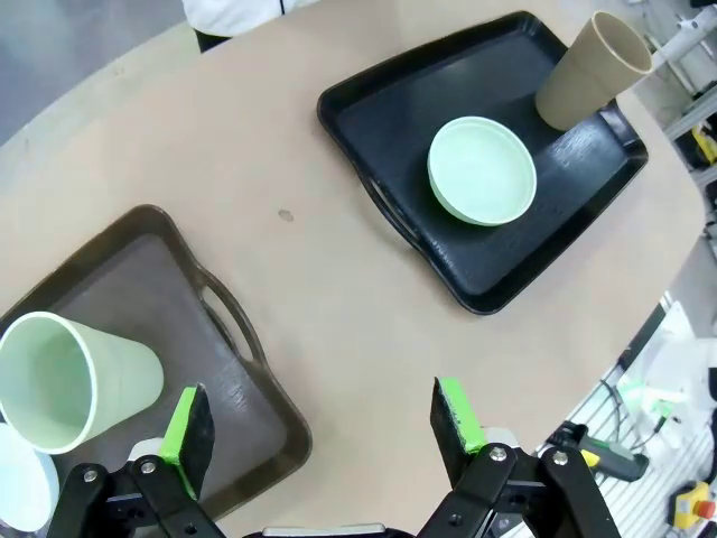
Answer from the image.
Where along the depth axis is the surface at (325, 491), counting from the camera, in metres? roughly 0.363 m
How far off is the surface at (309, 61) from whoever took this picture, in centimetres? roughly 45.9 cm
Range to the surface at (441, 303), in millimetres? roughly 434 mm
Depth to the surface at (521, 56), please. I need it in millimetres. roughly 554 mm
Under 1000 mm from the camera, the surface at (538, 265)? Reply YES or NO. YES
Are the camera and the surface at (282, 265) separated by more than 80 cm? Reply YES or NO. NO
